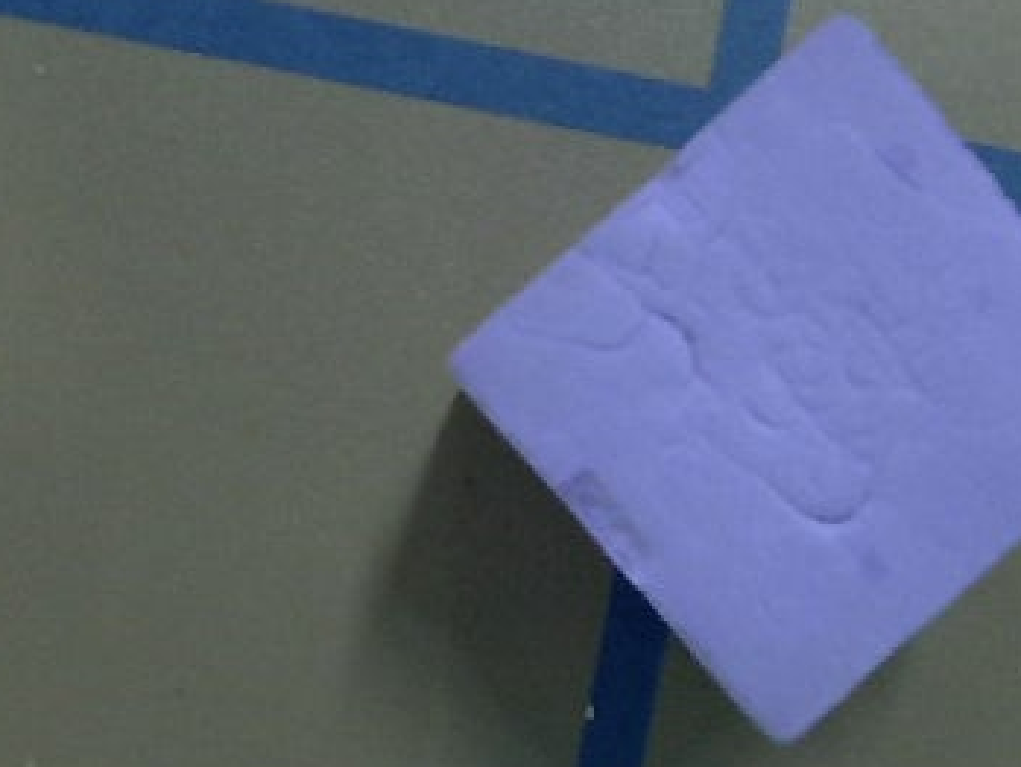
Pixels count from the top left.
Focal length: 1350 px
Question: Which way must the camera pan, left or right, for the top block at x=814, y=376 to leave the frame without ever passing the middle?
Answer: left

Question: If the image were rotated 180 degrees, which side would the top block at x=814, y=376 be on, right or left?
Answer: left

